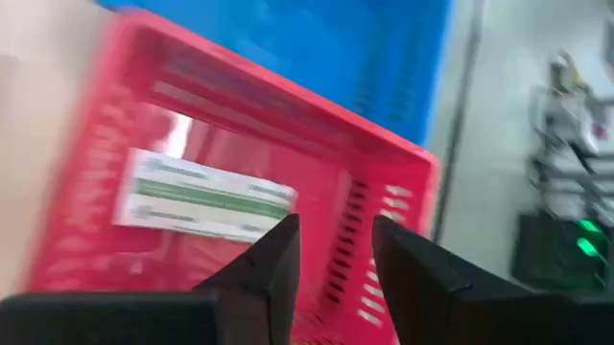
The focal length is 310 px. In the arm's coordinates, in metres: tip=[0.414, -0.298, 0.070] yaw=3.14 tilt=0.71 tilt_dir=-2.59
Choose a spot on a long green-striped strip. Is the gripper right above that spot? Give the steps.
Long green-striped strip: pixel (152, 188)
Going straight down, the gripper lands at: (253, 207)
Offset right in the picture: about -0.048 m
Offset up in the picture: about 0.011 m
Picture right, in the arm's axes = (cos(yaw), sin(yaw)) = (cos(3.14), sin(3.14)) = (-1.000, 0.002)
Picture up, in the arm's axes = (-sin(yaw), cos(yaw)) = (-0.002, -1.000)
Move = offset right * picture right + offset up * picture up = -0.048 * (-1.000, 0.002) + 0.011 * (-0.002, -1.000) = (0.048, -0.011) m
Target = tip + move = (0.414, -0.298) + (0.048, -0.011) = (0.462, -0.309) m
Length of the move = sqrt(0.048^2 + (-0.011)^2) = 0.049 m
Lined up (within 0.02 m)? 0.049 >= 0.02, so no
